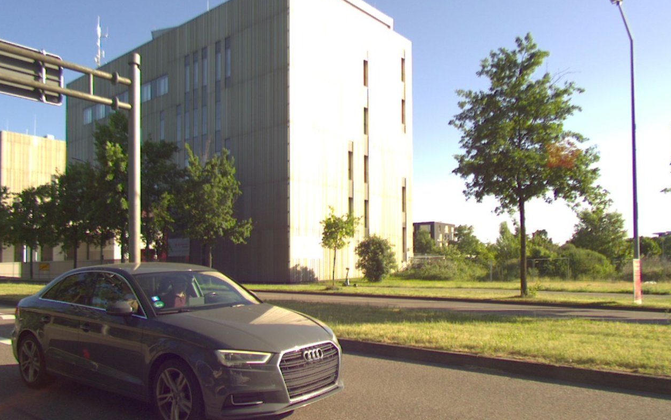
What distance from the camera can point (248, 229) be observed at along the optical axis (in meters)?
35.9

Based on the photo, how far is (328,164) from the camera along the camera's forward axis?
43.9m

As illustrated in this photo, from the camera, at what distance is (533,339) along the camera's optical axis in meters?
7.82

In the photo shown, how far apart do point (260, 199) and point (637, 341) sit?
119ft

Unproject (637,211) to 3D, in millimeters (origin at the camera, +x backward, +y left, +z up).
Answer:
(-19733, -10901, -80)

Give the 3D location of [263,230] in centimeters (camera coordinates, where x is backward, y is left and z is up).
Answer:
(-4174, 571, -158)

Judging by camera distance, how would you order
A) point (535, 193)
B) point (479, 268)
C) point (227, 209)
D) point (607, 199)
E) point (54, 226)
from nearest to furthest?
point (607, 199) < point (535, 193) < point (227, 209) < point (54, 226) < point (479, 268)

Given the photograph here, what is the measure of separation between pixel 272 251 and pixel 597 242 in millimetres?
57889

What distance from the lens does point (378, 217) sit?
1943 inches

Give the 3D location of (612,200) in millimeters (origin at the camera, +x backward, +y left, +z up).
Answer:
(-20285, -10262, 300)

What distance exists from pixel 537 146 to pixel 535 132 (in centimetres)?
92

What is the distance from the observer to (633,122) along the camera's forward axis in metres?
20.0

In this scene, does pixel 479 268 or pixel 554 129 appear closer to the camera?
pixel 554 129

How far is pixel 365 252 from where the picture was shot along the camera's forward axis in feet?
134

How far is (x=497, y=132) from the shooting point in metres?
22.2

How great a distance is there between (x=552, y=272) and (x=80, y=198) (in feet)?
141

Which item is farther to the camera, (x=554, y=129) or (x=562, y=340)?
(x=554, y=129)

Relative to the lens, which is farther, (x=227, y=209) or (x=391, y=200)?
(x=391, y=200)

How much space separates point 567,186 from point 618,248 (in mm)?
66212

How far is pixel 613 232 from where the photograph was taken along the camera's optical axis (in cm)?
7947

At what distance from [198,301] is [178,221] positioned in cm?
3676

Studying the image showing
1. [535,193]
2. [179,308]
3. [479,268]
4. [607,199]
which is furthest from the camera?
[479,268]

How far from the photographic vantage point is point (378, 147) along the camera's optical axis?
5000cm
